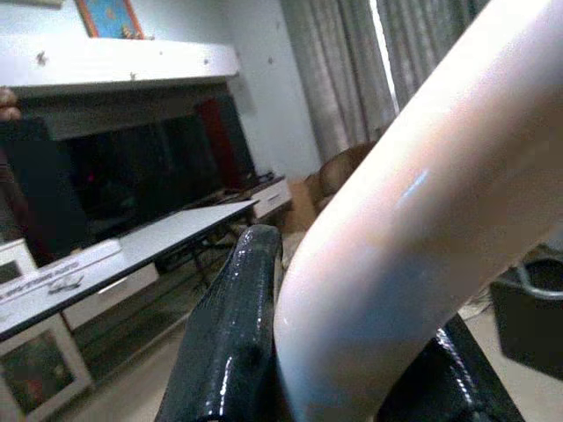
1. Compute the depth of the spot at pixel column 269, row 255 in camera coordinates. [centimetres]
7.7 centimetres
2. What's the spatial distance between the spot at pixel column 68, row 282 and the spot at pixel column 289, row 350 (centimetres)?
129.9 centimetres
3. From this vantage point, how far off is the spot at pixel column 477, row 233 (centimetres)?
5.9 centimetres
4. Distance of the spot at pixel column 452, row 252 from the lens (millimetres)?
61 millimetres
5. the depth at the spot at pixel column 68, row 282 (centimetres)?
113.8 centimetres
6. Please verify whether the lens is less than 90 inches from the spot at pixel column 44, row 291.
yes
